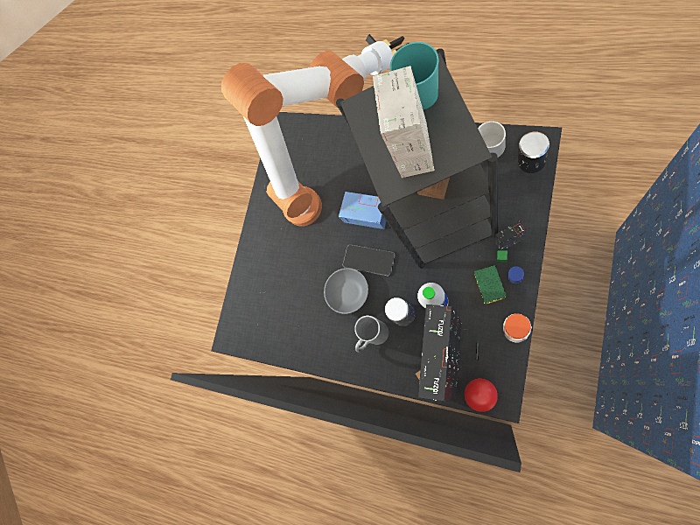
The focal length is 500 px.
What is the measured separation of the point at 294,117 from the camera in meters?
1.65

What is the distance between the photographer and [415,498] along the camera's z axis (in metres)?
2.16

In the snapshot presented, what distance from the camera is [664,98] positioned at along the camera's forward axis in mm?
2240

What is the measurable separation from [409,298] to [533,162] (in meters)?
0.49

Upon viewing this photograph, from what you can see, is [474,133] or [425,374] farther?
[425,374]

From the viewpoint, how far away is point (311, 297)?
1493mm

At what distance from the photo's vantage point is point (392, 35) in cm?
271.3

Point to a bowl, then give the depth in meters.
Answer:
(346, 290), 1.463 meters

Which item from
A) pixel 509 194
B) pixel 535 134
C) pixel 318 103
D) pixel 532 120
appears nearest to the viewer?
pixel 535 134

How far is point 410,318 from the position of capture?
1341 mm

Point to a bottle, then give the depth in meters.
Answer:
(432, 295), 1.236 meters

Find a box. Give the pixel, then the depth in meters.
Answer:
[510,235], 1.283 meters

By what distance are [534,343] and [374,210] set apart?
3.751ft

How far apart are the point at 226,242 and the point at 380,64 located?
170.3 cm

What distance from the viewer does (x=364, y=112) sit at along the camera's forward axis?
39.50 inches

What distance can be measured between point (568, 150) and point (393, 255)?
1.33 meters

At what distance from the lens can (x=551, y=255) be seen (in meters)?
2.22

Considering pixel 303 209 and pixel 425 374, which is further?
pixel 303 209

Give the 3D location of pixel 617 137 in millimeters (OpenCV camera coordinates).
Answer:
(1209, -564, 2259)

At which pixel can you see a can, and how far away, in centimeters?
(533,152), 129.2 centimeters

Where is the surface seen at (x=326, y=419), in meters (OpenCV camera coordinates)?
(-0.058, 0.392, 1.246)
